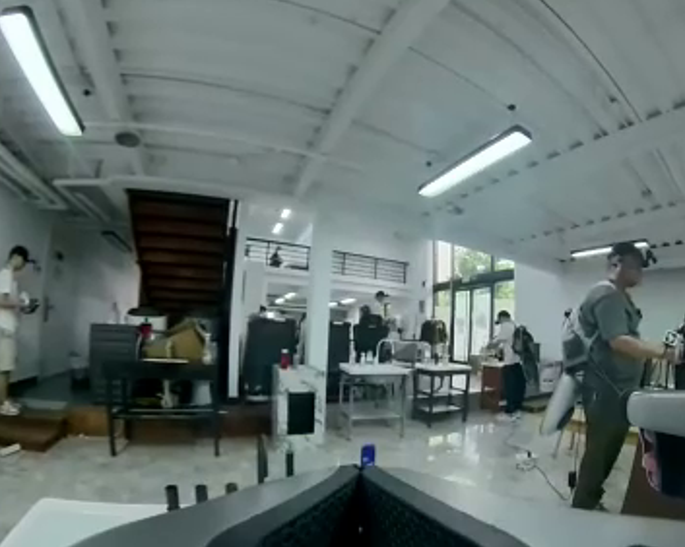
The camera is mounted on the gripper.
Quick one: depth of the surface at x=552, y=171 (cm)? Return JSON.

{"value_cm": 275}

Quick one: depth of the surface at x=495, y=412 (cm)? Return JSON.

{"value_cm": 403}

Quick one: depth of the surface at x=140, y=497 (cm)? Return JSON.

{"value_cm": 149}

Quick one: depth of the surface at x=136, y=328 (cm)? Return JSON.

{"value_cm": 279}

Quick one: depth of the surface at x=266, y=402 (cm)? Return JSON.

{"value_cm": 317}

Quick one: depth of the surface at x=195, y=191 (cm)? Return JSON.

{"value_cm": 337}

What depth would a depth sensor at the camera report for the surface at x=321, y=107 (cm)? Return JSON.

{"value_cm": 233}

